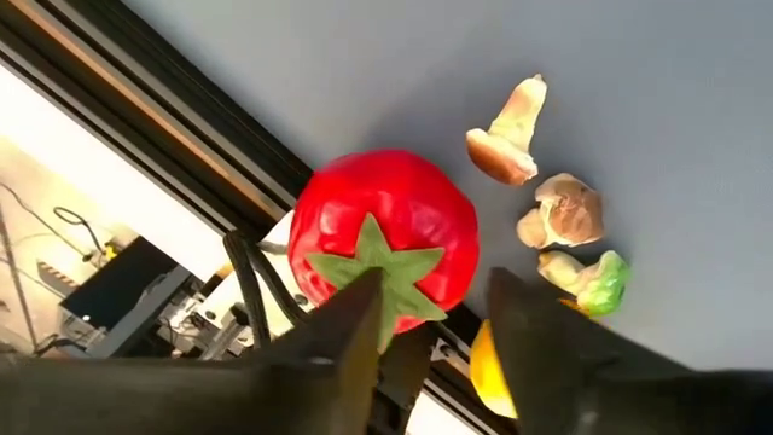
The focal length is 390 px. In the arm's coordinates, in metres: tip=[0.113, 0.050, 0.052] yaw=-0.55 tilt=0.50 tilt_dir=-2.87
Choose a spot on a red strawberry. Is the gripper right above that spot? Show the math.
Red strawberry: pixel (385, 239)
Where the gripper would land: (446, 237)
Offset right in the picture ≈ -0.018 m
Offset up in the picture ≈ 0.001 m
Picture right, in the arm's axes = (cos(yaw), sin(yaw)) = (cos(-0.55), sin(-0.55)) = (0.853, -0.523)
Picture up, in the arm's axes = (-sin(yaw), cos(yaw)) = (0.523, 0.853)
Move = offset right × picture right + offset up × picture up = -0.018 × (0.853, -0.523) + 0.001 × (0.523, 0.853) = (-0.015, 0.010) m
Goal = tip + move = (0.113, 0.050) + (-0.015, 0.010) = (0.098, 0.060) m
Distance to move = √((-0.015)² + 0.010²) = 0.018 m
Lined up (within 0.02 m)? 0.018 < 0.02, so yes
